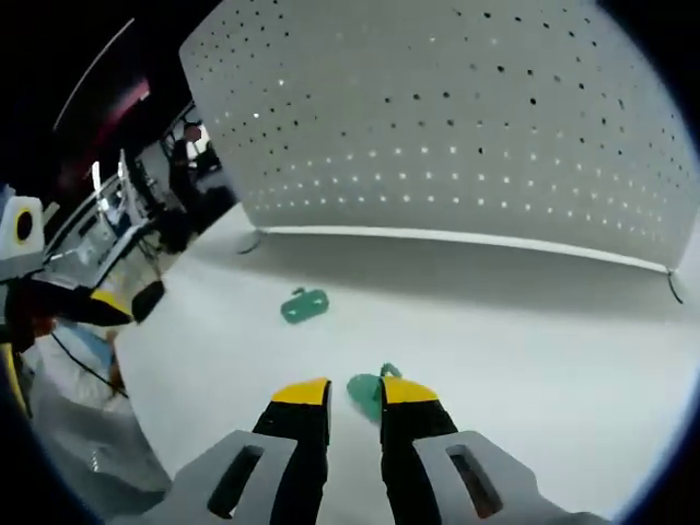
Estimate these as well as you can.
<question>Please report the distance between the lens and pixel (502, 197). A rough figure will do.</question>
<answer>~180 mm</answer>
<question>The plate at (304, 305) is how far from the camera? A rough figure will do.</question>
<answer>~203 mm</answer>
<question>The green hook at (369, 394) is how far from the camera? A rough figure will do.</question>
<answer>~138 mm</answer>
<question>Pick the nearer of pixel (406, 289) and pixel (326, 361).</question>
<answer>Pixel (326, 361)</answer>
